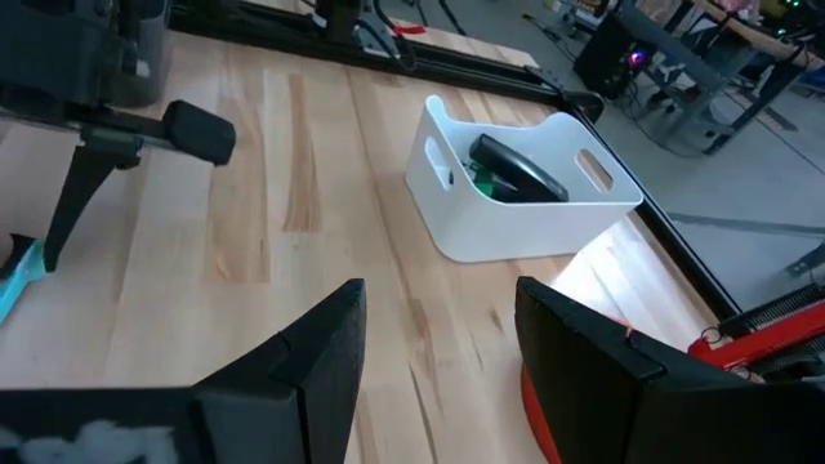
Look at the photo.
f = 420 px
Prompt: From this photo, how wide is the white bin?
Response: About 21 cm.

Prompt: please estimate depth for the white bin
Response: About 33 cm.

